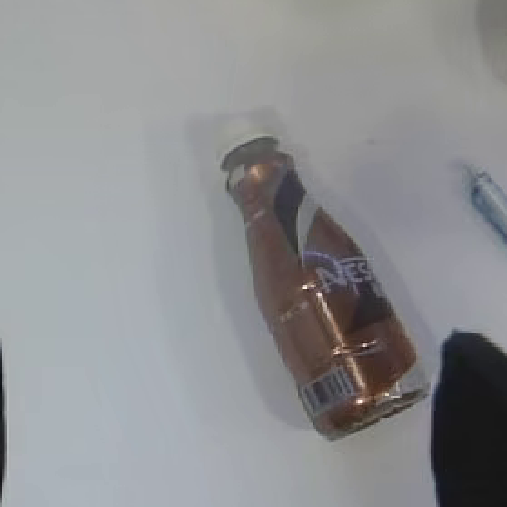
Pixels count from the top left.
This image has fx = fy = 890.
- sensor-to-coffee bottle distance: 39.9 cm
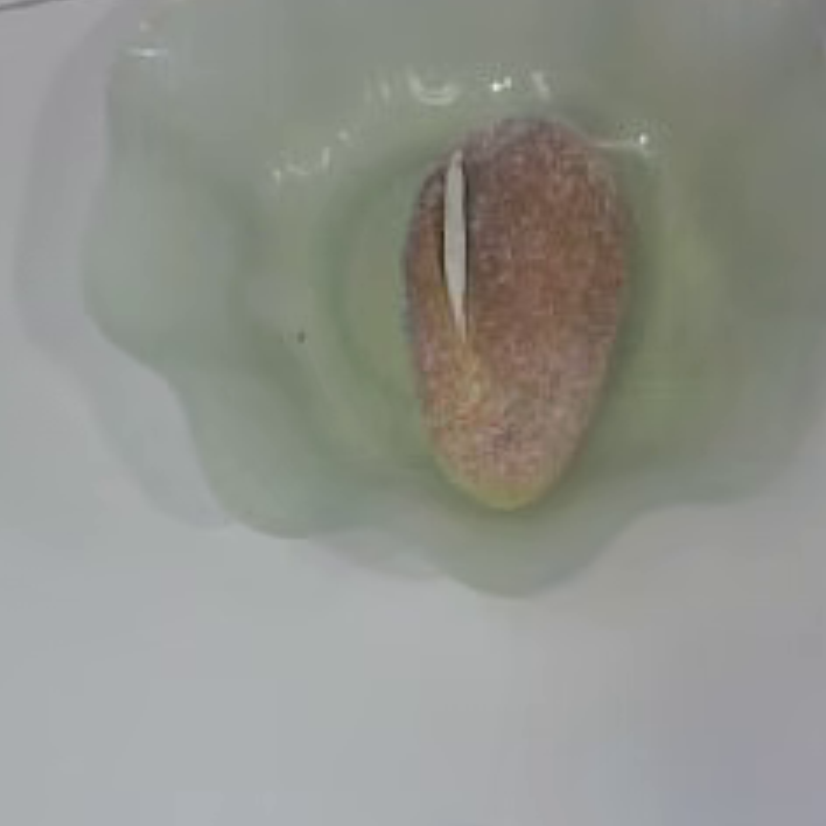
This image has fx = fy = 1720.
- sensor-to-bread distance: 45.6 cm
